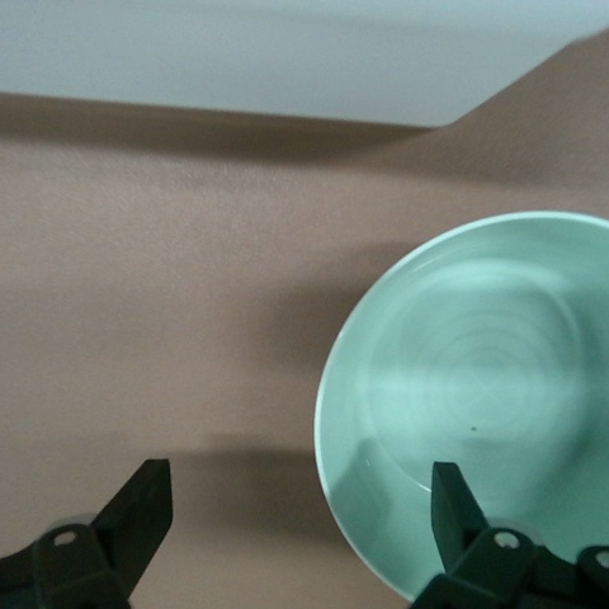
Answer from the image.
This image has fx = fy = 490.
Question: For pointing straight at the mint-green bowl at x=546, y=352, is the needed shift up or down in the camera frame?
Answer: Up

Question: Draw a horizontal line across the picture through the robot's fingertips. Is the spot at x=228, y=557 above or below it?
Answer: Below

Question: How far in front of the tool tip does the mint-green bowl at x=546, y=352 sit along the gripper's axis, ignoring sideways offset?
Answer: 1.8 cm

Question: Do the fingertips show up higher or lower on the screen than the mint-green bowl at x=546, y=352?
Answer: Lower

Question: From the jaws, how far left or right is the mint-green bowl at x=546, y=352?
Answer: Right by 8.8 cm

